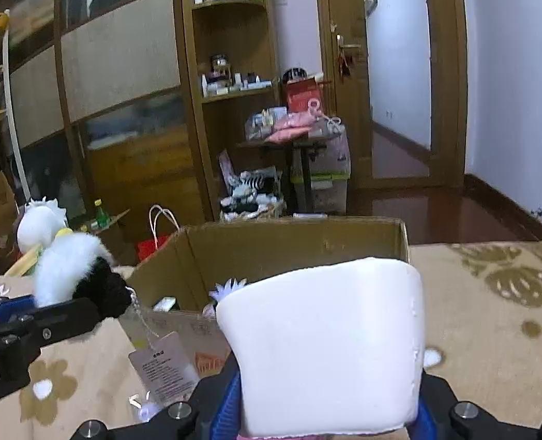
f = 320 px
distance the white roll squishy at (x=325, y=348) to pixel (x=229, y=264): 11.3in
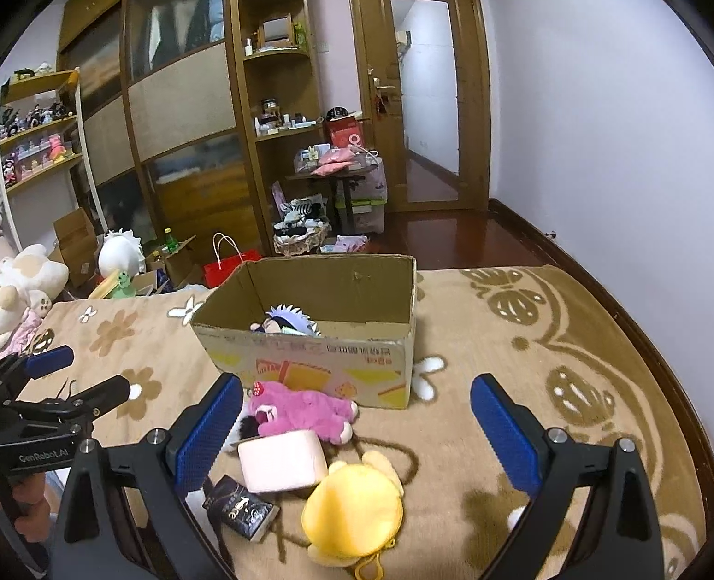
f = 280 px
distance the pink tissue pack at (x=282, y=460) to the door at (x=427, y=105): 81.2in
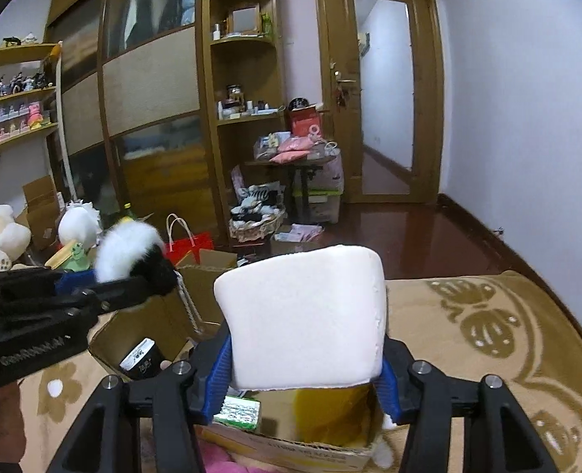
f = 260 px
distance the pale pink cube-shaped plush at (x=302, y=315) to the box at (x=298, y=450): 3.6in
